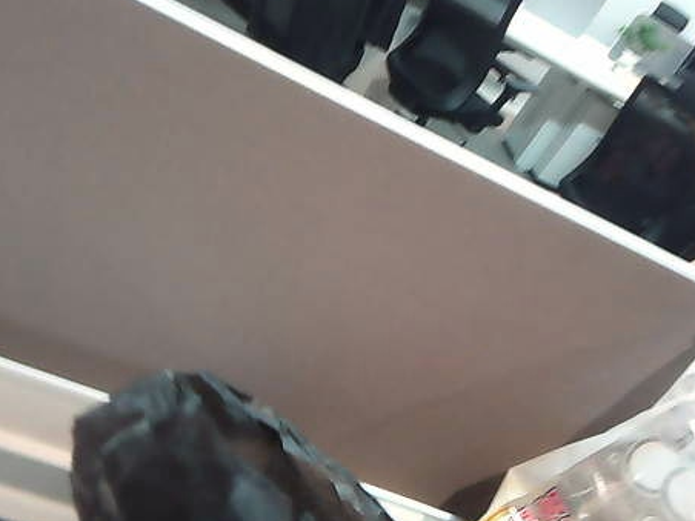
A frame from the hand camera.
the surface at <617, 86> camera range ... 346.1 cm
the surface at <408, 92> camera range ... 317.6 cm
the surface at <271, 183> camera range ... 46.5 cm
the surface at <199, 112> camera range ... 43.6 cm
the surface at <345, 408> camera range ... 59.0 cm
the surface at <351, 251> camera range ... 49.6 cm
